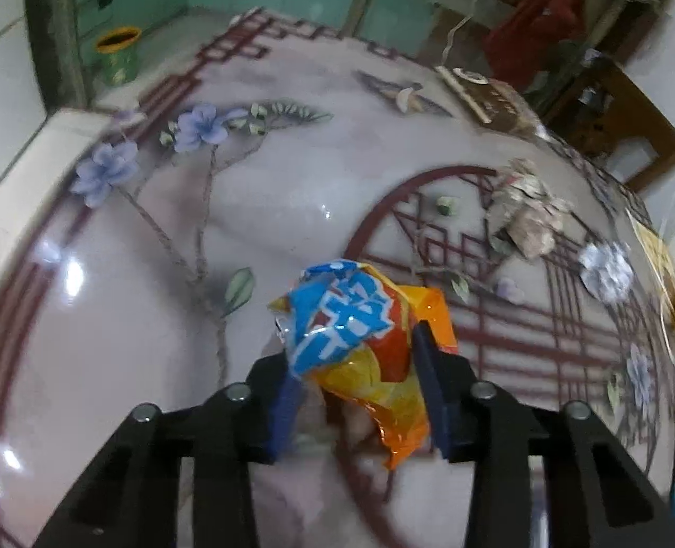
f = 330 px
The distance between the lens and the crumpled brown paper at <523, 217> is 0.236 m.
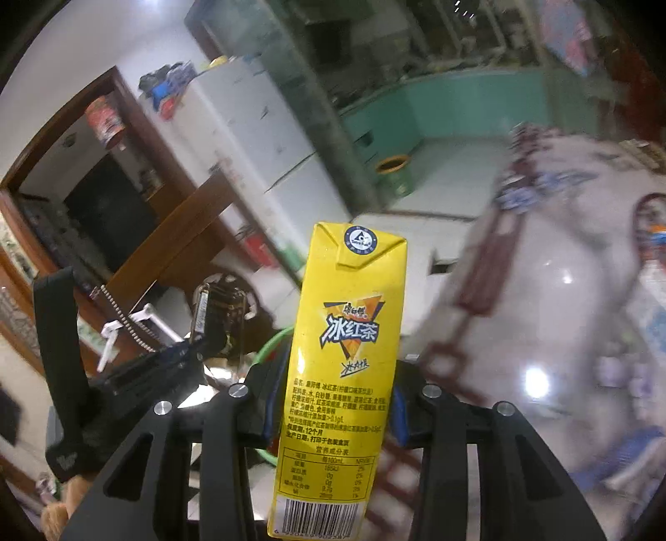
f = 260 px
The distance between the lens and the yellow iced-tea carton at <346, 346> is 0.089 m.
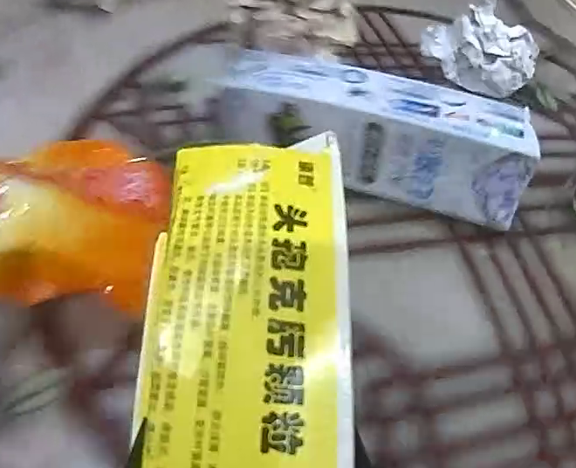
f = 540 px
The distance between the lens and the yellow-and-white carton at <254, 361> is 0.100 m.
